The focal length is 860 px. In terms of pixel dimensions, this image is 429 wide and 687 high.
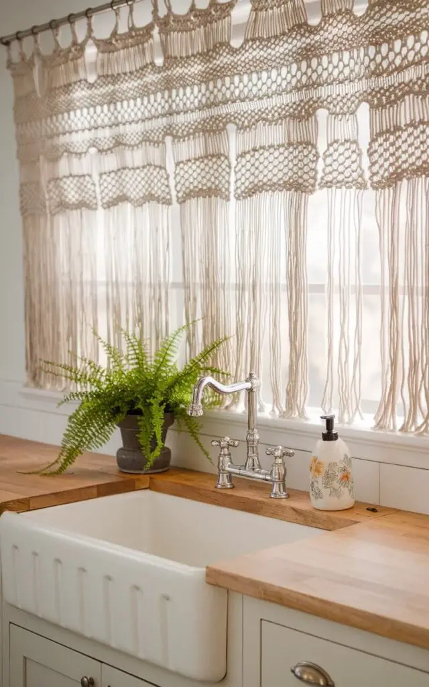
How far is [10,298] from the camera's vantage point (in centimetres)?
311

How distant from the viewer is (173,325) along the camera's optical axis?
259 cm

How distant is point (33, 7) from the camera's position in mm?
2953

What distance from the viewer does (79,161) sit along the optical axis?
9.09ft

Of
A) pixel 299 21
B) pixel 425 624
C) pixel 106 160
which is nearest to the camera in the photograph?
pixel 425 624

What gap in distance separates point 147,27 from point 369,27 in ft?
2.56

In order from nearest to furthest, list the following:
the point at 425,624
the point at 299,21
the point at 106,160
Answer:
the point at 425,624 → the point at 299,21 → the point at 106,160

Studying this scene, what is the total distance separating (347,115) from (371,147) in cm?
11

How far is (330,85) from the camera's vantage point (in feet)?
6.88

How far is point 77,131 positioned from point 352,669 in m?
1.94

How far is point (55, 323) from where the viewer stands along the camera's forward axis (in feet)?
9.51

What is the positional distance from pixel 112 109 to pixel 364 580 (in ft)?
5.59

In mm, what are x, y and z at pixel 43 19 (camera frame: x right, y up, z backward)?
(-577, 1092, -2912)

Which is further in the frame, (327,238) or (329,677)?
(327,238)

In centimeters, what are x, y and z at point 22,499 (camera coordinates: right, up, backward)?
(-47, -38, -212)

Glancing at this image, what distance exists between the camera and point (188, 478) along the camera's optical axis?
93.8 inches

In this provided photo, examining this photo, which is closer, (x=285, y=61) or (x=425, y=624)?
(x=425, y=624)

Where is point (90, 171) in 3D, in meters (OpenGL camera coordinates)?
(-0.39, 0.55, -2.74)

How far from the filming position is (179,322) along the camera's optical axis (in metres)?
2.59

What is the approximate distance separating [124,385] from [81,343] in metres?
0.47

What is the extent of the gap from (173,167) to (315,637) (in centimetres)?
153

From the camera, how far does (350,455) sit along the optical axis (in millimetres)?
2043

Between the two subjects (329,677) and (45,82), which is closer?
(329,677)
